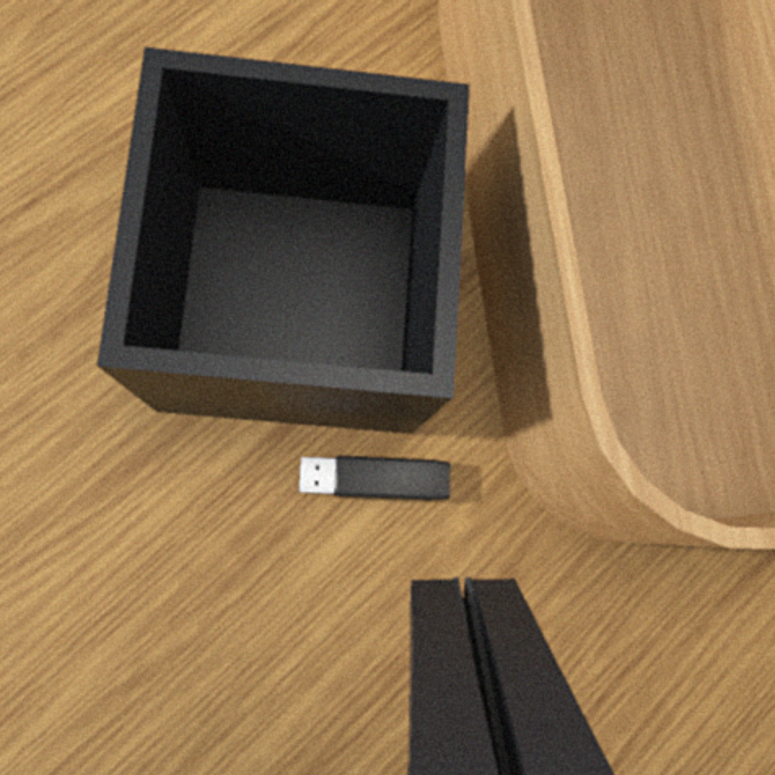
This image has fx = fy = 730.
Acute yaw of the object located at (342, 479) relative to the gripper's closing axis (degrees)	3
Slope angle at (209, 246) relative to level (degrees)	0
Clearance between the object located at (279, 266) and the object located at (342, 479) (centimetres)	0.9
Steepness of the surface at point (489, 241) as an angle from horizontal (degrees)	90
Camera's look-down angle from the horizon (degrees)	77
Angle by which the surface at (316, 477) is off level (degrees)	0
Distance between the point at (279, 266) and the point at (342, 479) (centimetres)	8.2
